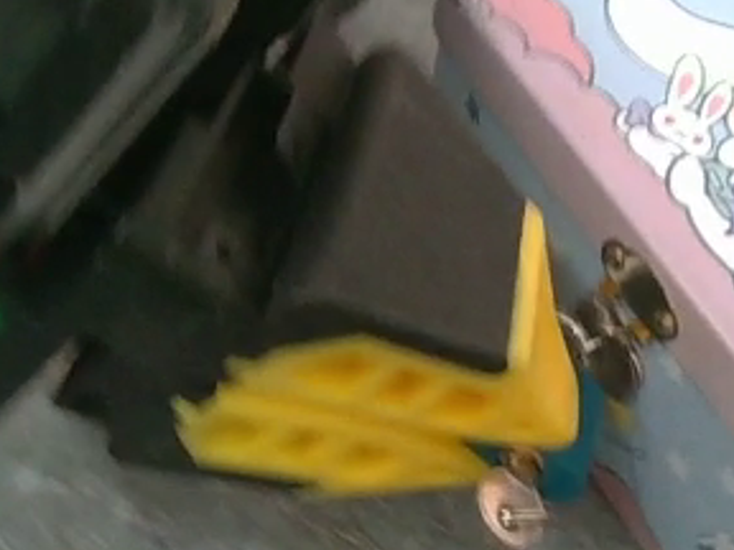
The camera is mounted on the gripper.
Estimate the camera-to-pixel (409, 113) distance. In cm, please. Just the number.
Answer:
15
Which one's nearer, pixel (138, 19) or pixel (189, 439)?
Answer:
pixel (138, 19)
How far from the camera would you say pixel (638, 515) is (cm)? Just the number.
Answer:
22
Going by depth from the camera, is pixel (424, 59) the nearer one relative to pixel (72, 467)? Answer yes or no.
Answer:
No.
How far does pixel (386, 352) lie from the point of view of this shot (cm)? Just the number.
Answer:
14
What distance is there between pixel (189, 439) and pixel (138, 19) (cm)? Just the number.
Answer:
7
